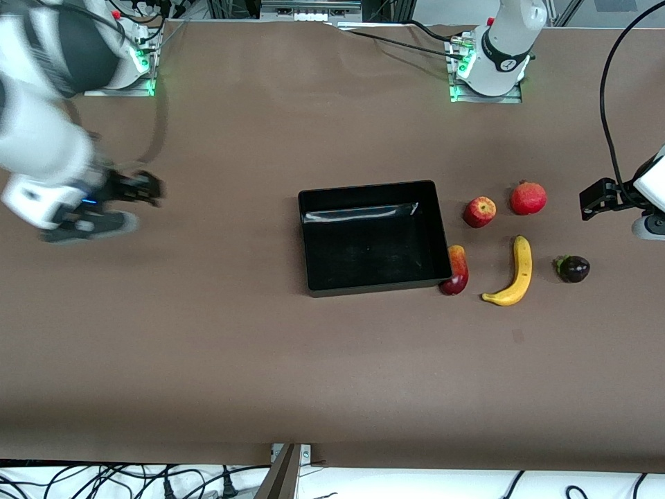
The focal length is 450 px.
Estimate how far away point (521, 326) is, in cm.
105.1
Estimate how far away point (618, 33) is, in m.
1.327
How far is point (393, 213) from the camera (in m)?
1.139
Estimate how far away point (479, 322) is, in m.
1.053
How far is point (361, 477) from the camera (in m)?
0.957
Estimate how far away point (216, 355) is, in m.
1.030
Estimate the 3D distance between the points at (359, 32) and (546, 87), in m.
0.544
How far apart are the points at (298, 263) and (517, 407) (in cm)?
58.3
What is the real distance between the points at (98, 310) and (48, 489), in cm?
38.2
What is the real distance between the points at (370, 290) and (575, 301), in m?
0.484
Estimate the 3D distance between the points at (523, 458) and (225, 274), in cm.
77.1
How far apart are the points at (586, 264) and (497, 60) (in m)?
0.553
